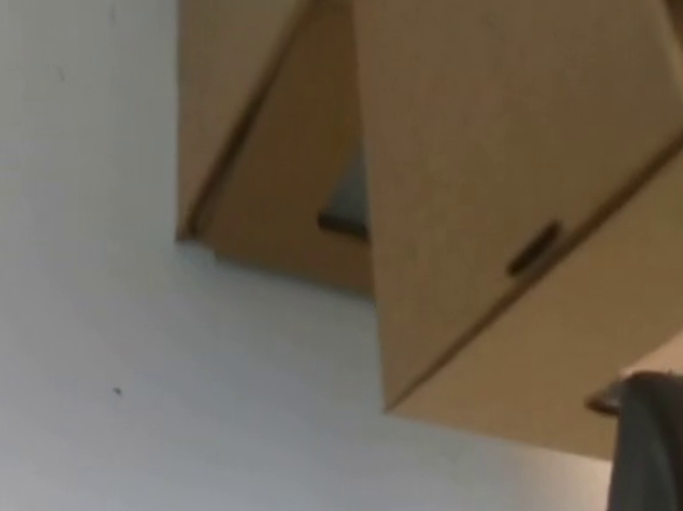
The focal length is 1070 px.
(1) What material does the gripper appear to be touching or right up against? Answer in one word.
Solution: Cardboard
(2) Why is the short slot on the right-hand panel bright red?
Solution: It isn't red; it looks dark.
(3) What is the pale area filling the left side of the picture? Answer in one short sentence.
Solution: It is a plain, light grey-white surface.
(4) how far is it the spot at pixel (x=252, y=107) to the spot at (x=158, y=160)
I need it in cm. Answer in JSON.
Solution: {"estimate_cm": 9.9}
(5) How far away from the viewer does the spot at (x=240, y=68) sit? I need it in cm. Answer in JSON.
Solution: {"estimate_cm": 43.6}
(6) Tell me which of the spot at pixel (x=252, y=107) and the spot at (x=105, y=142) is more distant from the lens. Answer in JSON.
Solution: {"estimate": "spot at (x=105, y=142)"}
